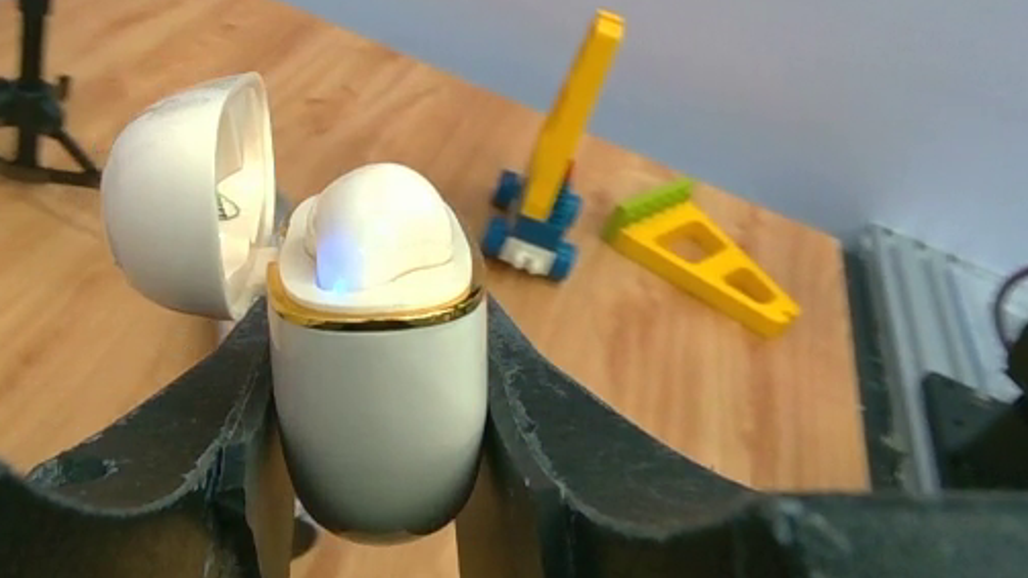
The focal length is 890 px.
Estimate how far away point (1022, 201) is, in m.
0.753
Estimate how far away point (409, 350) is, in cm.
8.0
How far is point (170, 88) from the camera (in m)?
0.670
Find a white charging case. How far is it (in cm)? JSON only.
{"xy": [375, 350], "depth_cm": 8.0}
